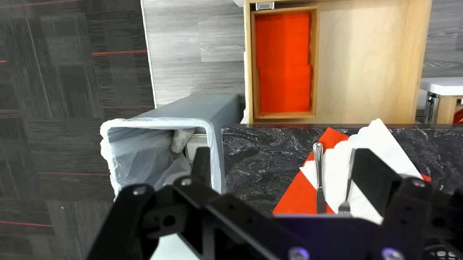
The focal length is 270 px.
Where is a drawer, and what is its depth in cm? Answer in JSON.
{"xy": [362, 76], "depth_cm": 66.6}
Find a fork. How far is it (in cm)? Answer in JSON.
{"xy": [344, 207], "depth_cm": 60.8}
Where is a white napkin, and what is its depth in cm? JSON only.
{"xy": [373, 138], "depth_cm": 55.4}
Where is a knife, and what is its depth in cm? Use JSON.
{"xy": [317, 145], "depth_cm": 57.9}
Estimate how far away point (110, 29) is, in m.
1.46
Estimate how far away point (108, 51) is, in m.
1.50
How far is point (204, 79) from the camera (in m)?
1.46
